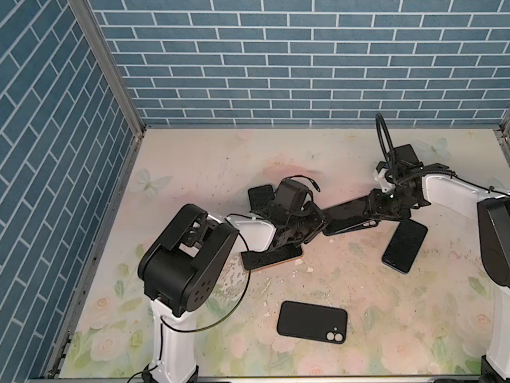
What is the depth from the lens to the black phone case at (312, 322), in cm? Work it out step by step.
True size ≈ 15.4 cm
Opposite edges: (278, 316), (346, 327)
Apparent size = √((346 − 278)² + (327 − 316)²) = 69 px
Focal length ≈ 390 px
Distance = focal length × true size / apparent size = 390 × 15.4 / 69 = 87.0 cm
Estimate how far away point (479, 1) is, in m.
0.954
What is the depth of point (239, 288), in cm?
90.4
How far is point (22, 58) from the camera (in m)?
0.768
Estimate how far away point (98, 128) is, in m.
1.056
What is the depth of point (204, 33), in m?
1.016
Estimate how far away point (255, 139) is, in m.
1.219
